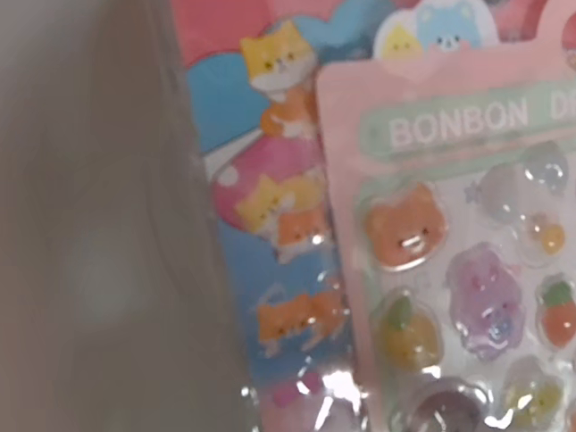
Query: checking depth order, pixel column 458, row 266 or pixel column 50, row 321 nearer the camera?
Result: Pixel column 458, row 266
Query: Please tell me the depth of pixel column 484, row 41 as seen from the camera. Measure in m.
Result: Approx. 0.095 m
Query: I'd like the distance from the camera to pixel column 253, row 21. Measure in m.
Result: Approx. 0.089 m
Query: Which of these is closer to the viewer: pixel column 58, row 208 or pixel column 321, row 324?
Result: Pixel column 321, row 324
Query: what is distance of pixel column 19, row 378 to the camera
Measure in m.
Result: Approx. 0.121 m
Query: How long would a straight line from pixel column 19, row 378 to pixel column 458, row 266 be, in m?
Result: Approx. 0.077 m
